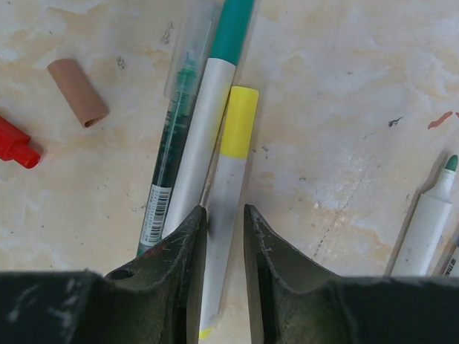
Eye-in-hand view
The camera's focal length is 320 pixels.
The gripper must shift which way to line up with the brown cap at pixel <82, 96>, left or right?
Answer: Left.
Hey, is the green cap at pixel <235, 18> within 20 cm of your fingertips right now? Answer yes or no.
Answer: Yes.
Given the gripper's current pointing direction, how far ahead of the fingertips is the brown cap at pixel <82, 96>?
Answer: 3.7 cm.
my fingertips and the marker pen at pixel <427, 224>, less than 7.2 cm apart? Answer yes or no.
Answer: No.
